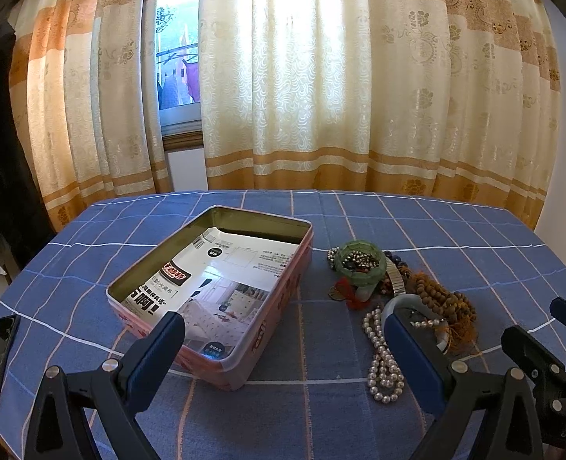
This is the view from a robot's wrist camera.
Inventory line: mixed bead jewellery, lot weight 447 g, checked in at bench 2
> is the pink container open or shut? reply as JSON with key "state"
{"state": "open"}
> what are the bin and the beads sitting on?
a table with a blue checked cloth
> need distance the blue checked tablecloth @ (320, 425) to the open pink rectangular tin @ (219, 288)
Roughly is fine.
18 centimetres.
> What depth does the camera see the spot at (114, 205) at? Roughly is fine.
48 centimetres.
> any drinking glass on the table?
no, none in view
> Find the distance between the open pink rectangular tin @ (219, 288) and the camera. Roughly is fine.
26 centimetres.
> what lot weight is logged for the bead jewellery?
447 g
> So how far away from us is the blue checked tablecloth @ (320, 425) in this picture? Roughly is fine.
13 centimetres.
